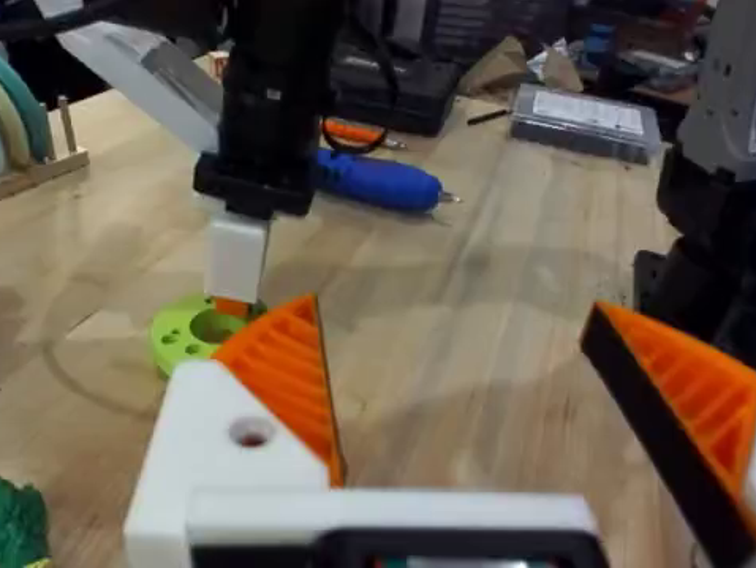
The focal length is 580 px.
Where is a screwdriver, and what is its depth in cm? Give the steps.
Location: (391, 185)
Endpoints: (383, 206), (391, 162)
Apparent span = sqrt((391 - 383)**2 + (206 - 162)**2) = 45 px
Real span ~ 4.5 cm
Depth = focal length * real span / apparent span = 580 * 4.5 / 45 = 58.0 cm
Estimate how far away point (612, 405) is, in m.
0.402
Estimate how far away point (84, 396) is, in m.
0.363
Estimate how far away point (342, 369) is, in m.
0.403
